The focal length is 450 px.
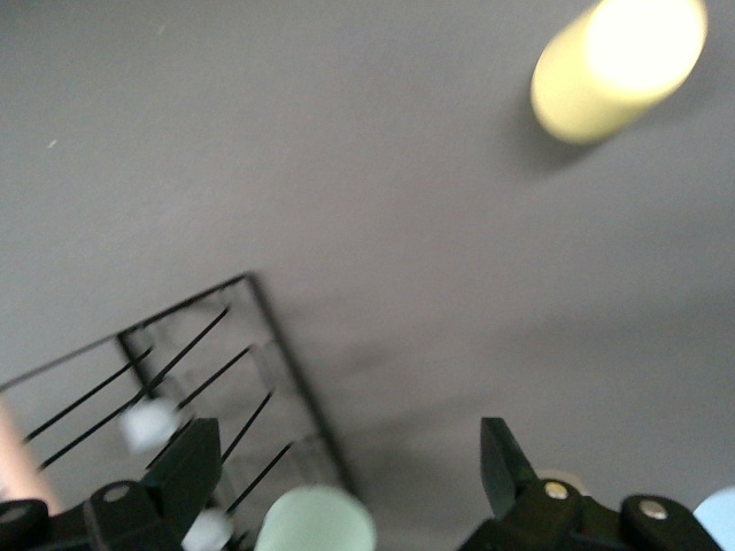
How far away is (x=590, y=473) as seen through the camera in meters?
0.346

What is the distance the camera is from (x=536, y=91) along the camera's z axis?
0.293 m

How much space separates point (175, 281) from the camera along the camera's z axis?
360 mm

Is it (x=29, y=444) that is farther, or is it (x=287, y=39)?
(x=29, y=444)

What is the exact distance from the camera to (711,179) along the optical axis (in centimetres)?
30.0

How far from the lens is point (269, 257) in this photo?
34.7cm

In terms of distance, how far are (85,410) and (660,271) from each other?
48.2 cm

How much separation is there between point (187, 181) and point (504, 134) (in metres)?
0.240

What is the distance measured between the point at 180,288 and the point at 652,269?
359 millimetres

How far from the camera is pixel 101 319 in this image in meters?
0.374

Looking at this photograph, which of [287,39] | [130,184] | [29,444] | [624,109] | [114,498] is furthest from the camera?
[29,444]

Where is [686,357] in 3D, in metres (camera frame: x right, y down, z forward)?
(0.231, 0.059, 0.322)

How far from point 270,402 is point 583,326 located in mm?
253

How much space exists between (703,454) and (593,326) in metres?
0.131

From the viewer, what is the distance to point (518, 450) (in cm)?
12.5

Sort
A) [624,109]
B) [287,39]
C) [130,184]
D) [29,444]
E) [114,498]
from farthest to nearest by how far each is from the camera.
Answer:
[29,444], [130,184], [287,39], [624,109], [114,498]

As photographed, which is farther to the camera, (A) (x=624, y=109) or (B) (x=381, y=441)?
(B) (x=381, y=441)

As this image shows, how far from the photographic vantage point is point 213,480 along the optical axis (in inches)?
5.75

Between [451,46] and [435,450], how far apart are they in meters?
0.304

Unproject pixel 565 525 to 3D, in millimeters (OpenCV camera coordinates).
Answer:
(41, 52, 93)

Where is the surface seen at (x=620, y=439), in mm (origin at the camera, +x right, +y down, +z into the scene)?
(192, 125, 339)

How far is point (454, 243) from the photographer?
328mm

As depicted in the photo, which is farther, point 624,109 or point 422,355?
point 422,355
